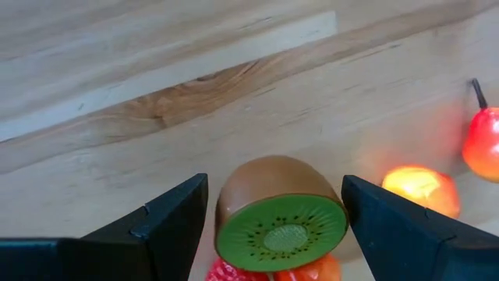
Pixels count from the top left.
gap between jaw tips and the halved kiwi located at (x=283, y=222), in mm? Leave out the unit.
24
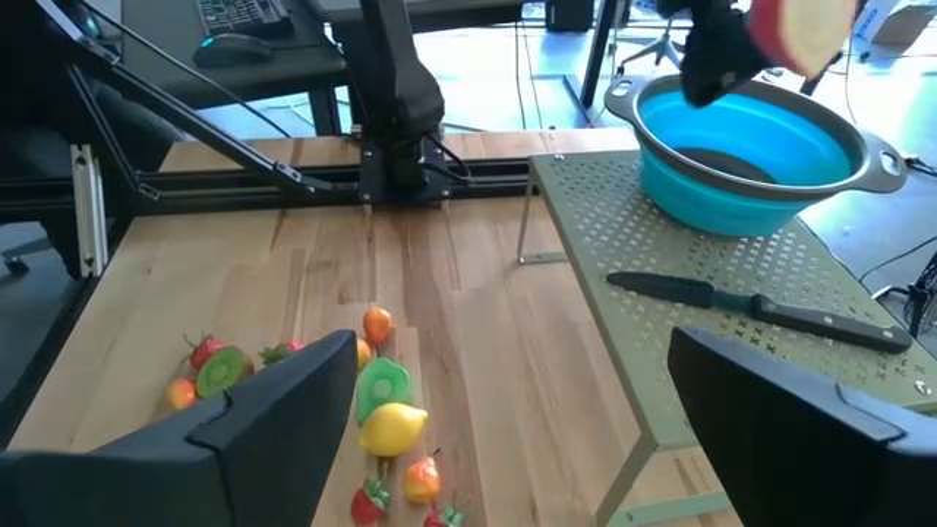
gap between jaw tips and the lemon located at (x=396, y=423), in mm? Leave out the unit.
330
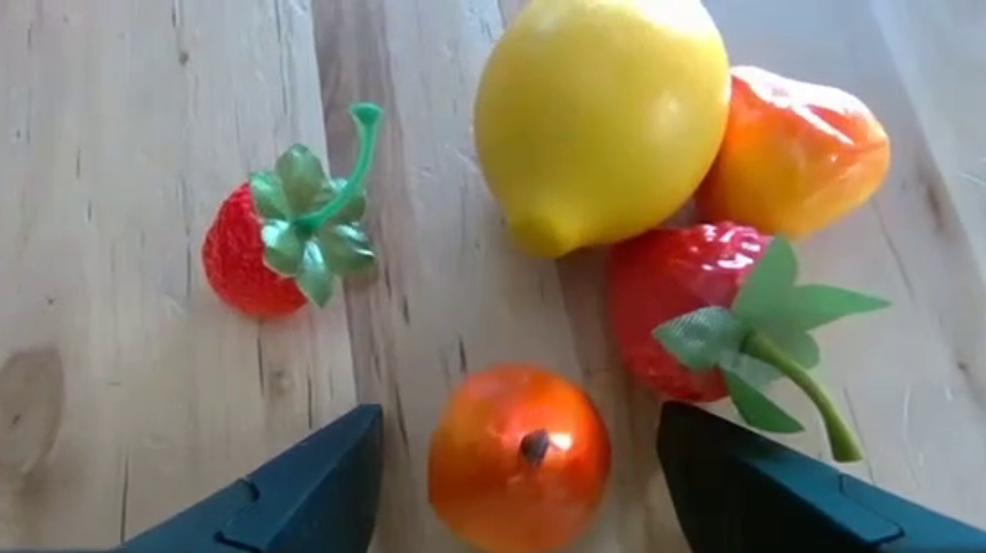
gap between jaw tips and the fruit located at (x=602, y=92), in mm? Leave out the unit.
58
